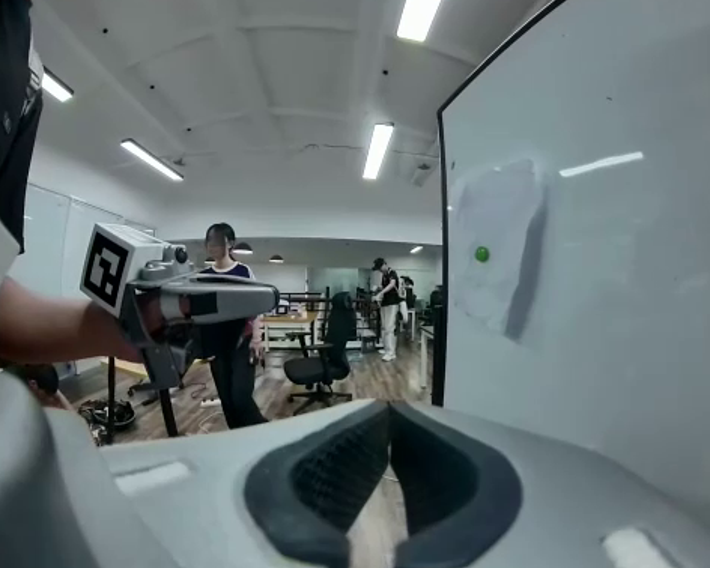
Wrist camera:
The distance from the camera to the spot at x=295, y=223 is 16.5 feet.
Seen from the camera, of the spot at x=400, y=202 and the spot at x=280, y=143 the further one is the spot at x=400, y=202.
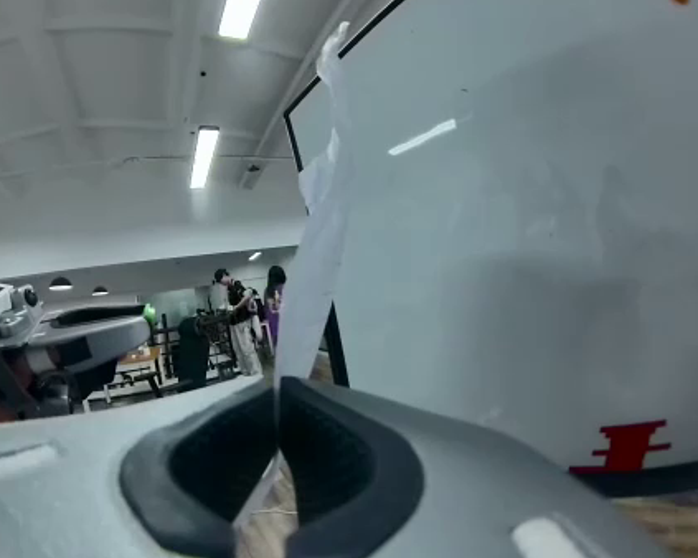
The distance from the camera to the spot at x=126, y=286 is 13.1 feet.
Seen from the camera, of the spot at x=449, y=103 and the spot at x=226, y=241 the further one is the spot at x=226, y=241.
